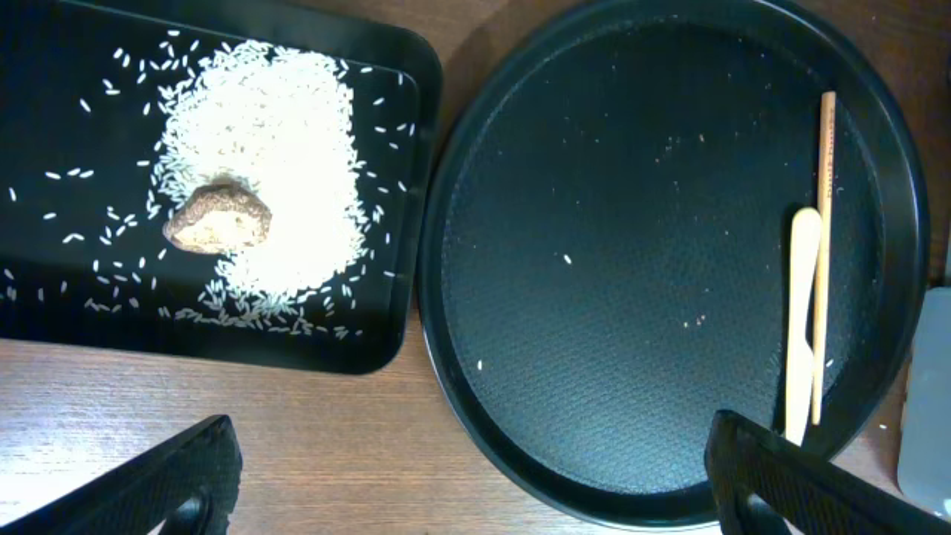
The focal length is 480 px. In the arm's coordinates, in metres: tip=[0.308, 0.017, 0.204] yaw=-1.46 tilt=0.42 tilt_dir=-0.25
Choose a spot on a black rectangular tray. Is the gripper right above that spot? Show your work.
Black rectangular tray: at (64, 36)
Spot straight below the gripper: (423, 302)
Error right in the image ≈ -0.194 m
Error up in the image ≈ 0.146 m
Image right, in the arm's axes = (cos(yaw), sin(yaw)) = (cos(-1.46), sin(-1.46)) = (0.111, -0.994)
Image up, in the arm's axes = (-sin(yaw), cos(yaw)) = (0.994, 0.111)
Move = error right × image right + error up × image up = -0.194 × (0.111, -0.994) + 0.146 × (0.994, 0.111) = (0.124, 0.209) m
Target = tip + move = (0.308, 0.017) + (0.124, 0.209) = (0.432, 0.226) m
Distance to move = √(0.124² + 0.209²) = 0.243 m
Lined up (within 0.02 m)? 0.243 ≥ 0.02, so no
